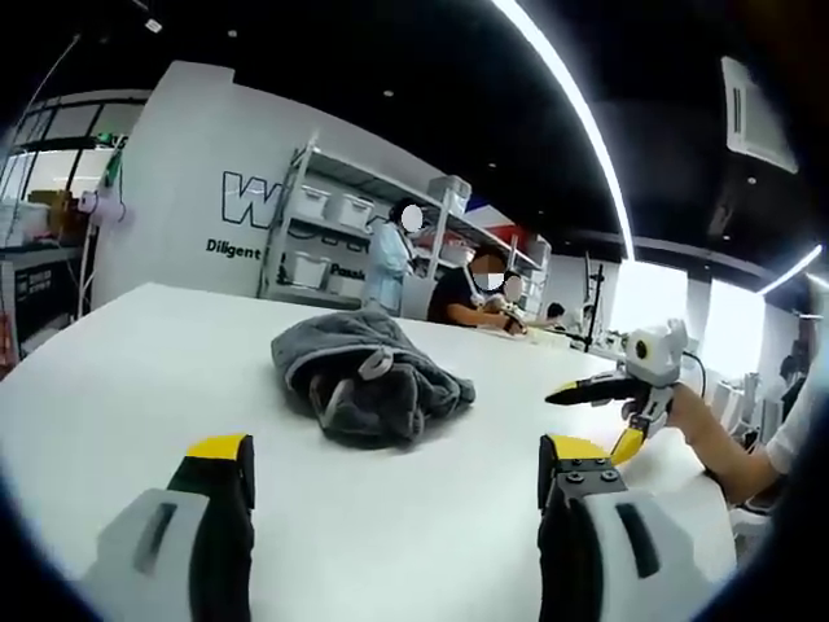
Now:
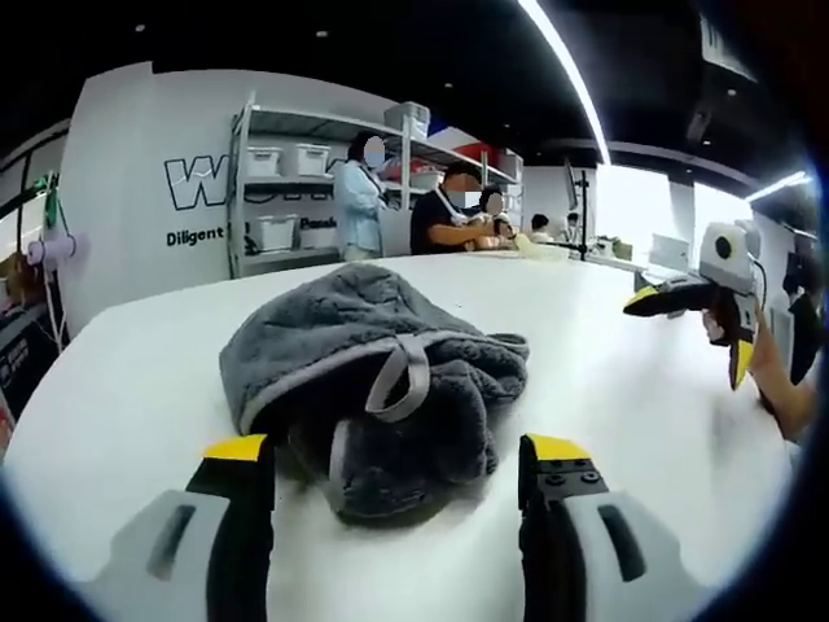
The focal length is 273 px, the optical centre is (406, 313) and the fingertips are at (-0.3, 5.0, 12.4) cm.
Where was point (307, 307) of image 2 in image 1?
[338, 323]
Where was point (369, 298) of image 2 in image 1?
[373, 328]
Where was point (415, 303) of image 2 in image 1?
[401, 341]
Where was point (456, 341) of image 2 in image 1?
[412, 357]
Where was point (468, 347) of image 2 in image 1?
[417, 362]
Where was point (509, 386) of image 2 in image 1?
[441, 393]
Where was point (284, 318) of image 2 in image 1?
[323, 326]
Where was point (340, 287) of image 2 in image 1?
[359, 318]
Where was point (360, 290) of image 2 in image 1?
[369, 323]
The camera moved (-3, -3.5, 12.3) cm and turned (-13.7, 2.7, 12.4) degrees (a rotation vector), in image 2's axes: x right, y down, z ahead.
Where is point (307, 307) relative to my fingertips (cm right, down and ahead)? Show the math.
In image 1: (338, 323)
Lens distortion: small
Corrected for the turn = (338, 323) rotated by (13.7, -2.7, -12.4) degrees = (320, 274)
Disparity in y = 274 - 307 = -33 px
Pixels from centre = 274 - 313 = -39 px
Depth = (focal length * move down - pixels from centre * move ahead) / disparity = (273 * (-3.5) - (-39) * 12.3) / (-33) = (-955.5 - (-479.7)) / (-33) = -475.8 / (-33) = 14.4 cm
Right of the camera ~ -5.5 cm
Down from the camera ~ -0.3 cm
Offset = (right, down, depth) - fingertips = (-5.5, -0.3, 14.4) - (-0.3, 5.0, 12.4) = (-5.2, -5.3, 2.0) cm
Between the fingers? no
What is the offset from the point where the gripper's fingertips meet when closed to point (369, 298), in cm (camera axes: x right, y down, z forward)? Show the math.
In image 1: (373, 328)
Lens distortion: small
Corrected for the turn = (373, 328) rotated by (13.7, -2.7, -12.4) degrees = (356, 271)
Disparity in y = 271 - 298 = -27 px
Pixels from centre = 271 - 313 = -42 px
Depth = (focal length * move down - pixels from centre * move ahead) / disparity = (273 * (-3.5) - (-42) * 12.3) / (-27) = (-955.5 - (-516.6)) / (-27) = -438.9 / (-27) = 16.3 cm
Right of the camera = (x - centre x) * depth / focal length = (369 - 406) * 16.3 / 273 = -2.2 cm
Down from the camera = (y - centre y) * depth / focal length = (298 - 313) * 16.3 / 273 = -0.9 cm
Offset = (right, down, depth) - fingertips = (-2.2, -0.9, 16.3) - (-0.3, 5.0, 12.4) = (-1.9, -5.9, 3.9) cm
Between the fingers? no
